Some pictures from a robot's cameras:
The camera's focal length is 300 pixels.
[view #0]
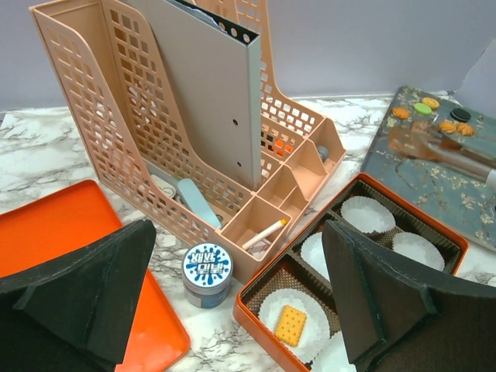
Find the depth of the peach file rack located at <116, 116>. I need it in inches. 13.7
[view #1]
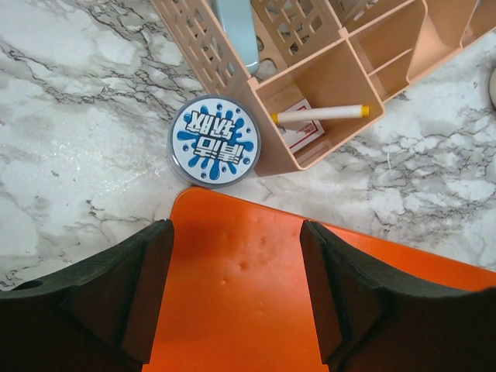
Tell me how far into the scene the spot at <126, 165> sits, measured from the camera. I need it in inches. 10.2
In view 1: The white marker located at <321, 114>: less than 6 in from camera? no
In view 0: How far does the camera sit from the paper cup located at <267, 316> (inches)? 15.9
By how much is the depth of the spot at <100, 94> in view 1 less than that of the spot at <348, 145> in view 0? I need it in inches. 16.0
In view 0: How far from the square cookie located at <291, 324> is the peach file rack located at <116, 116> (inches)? 13.3
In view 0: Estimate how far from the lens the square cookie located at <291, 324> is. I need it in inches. 15.6
